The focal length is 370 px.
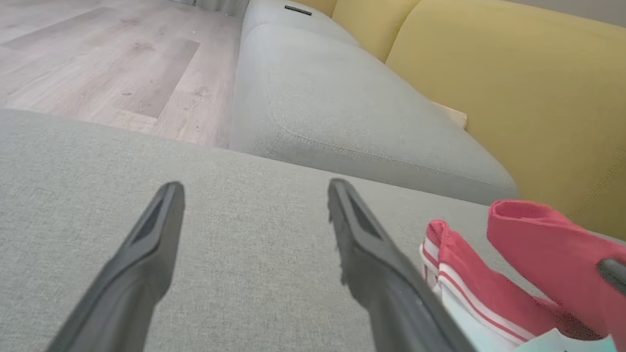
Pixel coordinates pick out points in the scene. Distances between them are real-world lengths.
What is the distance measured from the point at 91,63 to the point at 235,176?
1394mm

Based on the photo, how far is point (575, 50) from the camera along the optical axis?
2.749ft

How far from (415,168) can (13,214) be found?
62.3 cm

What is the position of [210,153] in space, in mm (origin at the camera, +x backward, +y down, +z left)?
(-419, -26, 121)

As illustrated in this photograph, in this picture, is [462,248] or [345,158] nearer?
[462,248]

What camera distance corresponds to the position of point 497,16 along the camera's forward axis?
1.111m

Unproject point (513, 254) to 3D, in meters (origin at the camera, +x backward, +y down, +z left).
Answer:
(-0.269, 0.053, -0.133)

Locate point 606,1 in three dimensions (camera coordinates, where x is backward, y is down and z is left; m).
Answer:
(-1.130, -0.501, -0.841)

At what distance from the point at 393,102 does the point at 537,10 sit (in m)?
0.515

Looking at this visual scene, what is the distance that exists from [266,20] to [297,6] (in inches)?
25.00

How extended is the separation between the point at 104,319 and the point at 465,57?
1.272 m

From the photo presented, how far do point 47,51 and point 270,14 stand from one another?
1.007m

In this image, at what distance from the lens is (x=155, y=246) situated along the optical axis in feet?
0.251

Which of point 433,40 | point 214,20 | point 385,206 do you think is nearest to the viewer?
point 385,206

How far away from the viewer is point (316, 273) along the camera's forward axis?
0.957ft

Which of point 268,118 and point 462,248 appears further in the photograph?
point 268,118

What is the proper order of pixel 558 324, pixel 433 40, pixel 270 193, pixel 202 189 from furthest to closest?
pixel 433 40, pixel 270 193, pixel 202 189, pixel 558 324

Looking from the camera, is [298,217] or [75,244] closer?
[75,244]

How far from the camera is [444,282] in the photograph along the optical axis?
26.5 centimetres

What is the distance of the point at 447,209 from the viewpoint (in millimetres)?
491

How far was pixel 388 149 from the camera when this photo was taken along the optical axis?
2.307 feet

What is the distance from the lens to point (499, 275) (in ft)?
0.964

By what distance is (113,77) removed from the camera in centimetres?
134.6
